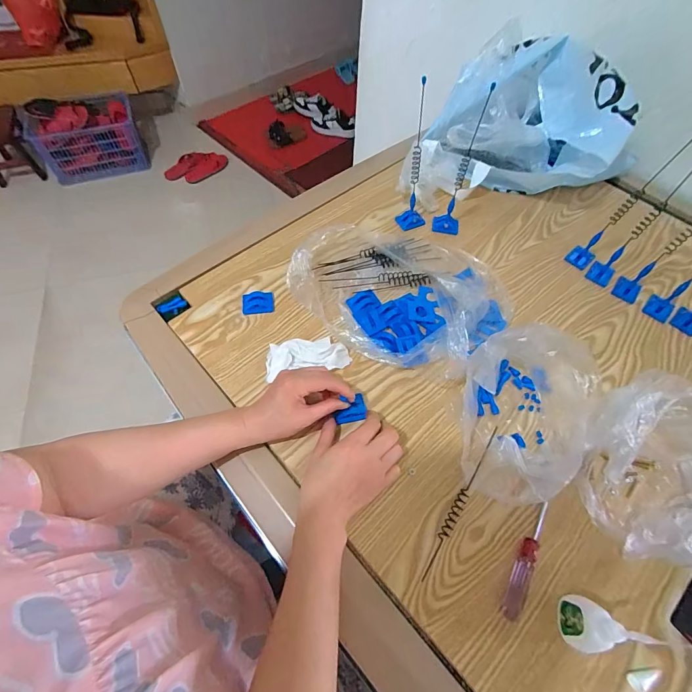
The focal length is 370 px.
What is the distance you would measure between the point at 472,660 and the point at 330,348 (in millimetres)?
355

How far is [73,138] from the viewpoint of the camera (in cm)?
172.7

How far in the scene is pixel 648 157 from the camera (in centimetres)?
104.6

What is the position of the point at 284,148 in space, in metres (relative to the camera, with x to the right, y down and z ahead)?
(-0.372, -1.196, 2.221)

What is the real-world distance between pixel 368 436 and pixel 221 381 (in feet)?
0.695

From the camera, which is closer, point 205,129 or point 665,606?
point 665,606

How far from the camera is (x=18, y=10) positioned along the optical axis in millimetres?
1706

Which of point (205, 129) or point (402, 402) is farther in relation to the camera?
point (205, 129)

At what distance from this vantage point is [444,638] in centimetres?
35.0

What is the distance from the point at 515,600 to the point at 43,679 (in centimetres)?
38.4

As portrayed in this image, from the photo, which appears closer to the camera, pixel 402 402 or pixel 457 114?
pixel 402 402

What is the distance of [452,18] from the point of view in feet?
3.779

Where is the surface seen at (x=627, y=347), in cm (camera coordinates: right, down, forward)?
(40.9, 0.2, 53.1)

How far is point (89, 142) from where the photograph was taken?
1.757m

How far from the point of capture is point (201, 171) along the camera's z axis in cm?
198.8

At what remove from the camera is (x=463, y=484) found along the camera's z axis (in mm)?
419

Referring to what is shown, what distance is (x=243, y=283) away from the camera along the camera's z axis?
1.854 ft

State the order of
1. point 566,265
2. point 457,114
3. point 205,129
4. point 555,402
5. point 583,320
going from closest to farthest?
1. point 555,402
2. point 583,320
3. point 566,265
4. point 457,114
5. point 205,129

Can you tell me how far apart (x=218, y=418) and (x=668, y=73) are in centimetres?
138.6

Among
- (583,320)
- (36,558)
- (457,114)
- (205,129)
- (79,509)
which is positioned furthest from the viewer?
(205,129)

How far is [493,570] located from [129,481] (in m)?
0.381

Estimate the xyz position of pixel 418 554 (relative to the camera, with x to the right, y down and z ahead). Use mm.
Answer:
(76, 219, 386)

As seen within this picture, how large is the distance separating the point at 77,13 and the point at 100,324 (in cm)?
162.5
